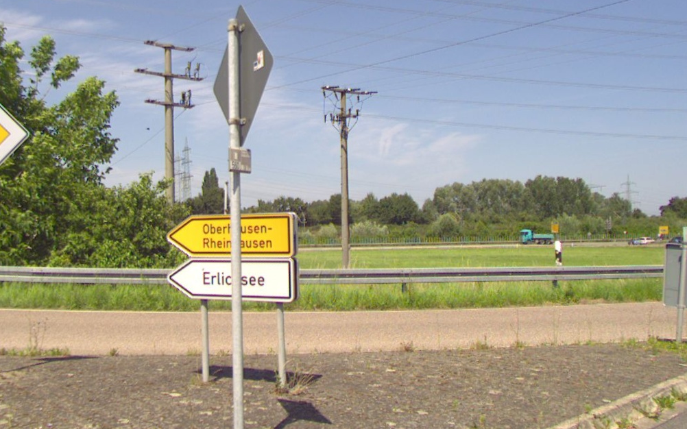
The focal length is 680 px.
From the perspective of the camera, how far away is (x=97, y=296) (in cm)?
1303

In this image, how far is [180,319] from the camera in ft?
37.8

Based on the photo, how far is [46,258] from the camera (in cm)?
1668

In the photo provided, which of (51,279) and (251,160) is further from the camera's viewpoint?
(51,279)

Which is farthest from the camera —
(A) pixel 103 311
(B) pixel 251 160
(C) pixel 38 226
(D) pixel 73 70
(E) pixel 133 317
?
(D) pixel 73 70

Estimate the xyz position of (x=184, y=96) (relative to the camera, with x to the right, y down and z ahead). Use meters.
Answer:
(-11.96, -8.59, 50.07)

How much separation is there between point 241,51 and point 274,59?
372 millimetres

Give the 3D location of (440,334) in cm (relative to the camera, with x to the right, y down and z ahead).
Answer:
(137, 167, 1009)

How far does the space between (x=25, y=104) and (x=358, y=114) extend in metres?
35.5

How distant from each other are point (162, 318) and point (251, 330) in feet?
7.41

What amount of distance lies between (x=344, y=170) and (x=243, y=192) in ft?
156

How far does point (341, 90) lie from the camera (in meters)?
51.5

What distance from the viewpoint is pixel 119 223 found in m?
17.3

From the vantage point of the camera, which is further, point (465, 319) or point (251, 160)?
point (465, 319)

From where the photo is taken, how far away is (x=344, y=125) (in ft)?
168

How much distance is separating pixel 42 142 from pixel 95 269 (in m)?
5.13

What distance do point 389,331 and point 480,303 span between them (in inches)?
193

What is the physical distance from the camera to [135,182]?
59.0ft

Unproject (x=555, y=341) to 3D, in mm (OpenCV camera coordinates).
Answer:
(2608, 1534, 9026)

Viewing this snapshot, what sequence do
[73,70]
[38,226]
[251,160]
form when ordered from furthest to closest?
[73,70] > [38,226] > [251,160]

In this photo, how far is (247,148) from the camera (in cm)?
394

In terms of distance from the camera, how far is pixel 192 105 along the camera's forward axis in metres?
49.1

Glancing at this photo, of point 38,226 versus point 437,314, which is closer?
point 437,314
